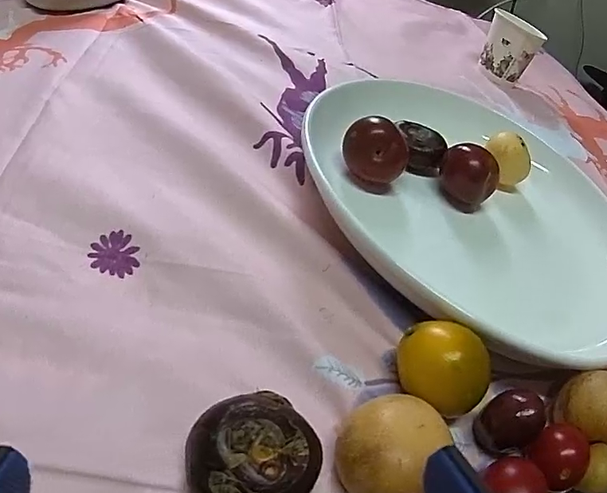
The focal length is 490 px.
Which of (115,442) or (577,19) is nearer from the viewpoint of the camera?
(115,442)

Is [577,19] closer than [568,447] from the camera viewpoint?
No

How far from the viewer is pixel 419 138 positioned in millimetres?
317

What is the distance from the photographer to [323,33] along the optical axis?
1.675 ft

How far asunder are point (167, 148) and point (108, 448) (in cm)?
18.8

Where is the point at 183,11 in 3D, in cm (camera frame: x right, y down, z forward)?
(-11.7, -25.4, 47.0)

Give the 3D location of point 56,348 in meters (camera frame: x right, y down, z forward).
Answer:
(-0.099, 0.040, 0.175)

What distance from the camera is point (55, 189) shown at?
0.239 m

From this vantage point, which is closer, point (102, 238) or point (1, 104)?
point (102, 238)

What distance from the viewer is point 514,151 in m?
0.323

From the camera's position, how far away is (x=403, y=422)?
0.520 feet

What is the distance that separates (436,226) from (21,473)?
252 mm

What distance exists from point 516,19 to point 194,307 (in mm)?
561

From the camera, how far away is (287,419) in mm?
158

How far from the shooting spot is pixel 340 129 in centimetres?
31.5

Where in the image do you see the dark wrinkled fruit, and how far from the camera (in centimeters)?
(253,458), 14.4 centimeters

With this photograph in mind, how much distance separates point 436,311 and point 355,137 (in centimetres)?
11.8

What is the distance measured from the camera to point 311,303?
225mm
